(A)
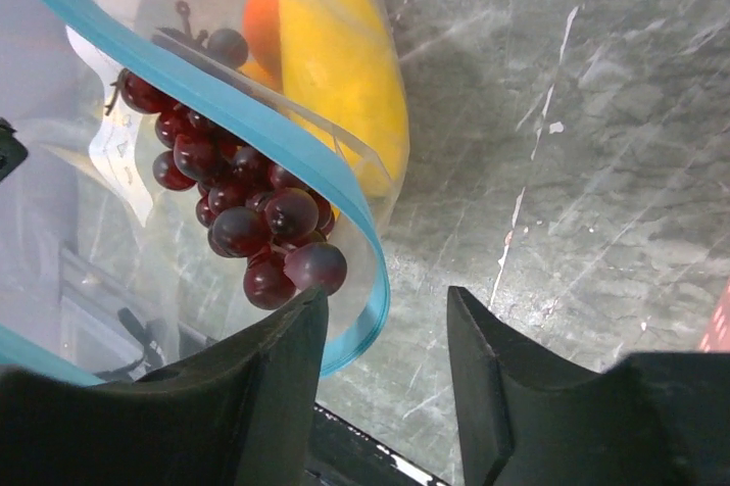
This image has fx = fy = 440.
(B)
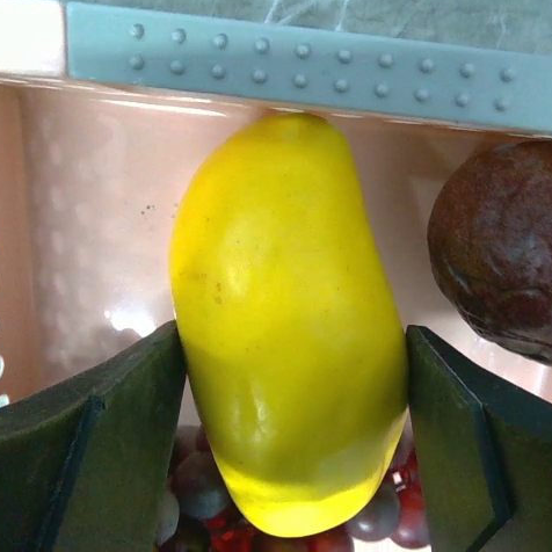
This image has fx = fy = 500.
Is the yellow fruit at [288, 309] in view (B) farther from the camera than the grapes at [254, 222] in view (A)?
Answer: no
